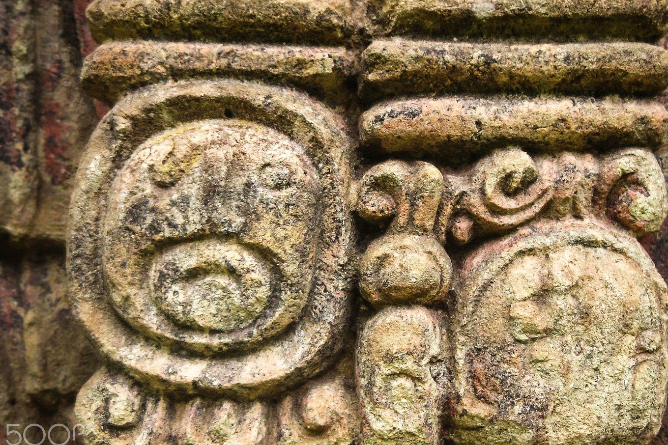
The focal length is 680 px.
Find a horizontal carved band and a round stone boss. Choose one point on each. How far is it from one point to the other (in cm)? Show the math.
Horizontal carved band: at (514, 67), depth ≈ 40.3 cm
Round stone boss: at (214, 236), depth ≈ 39.5 cm
Difference across the image ≈ 20.2 cm
Depth difference = 40.3 - 39.5 = 0.8 cm
Distance = √(difference across the image² + depth difference²) = √(20.2² + 0.8²) = 20.2 cm
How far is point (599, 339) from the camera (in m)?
0.388
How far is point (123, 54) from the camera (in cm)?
41.2
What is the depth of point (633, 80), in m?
0.413
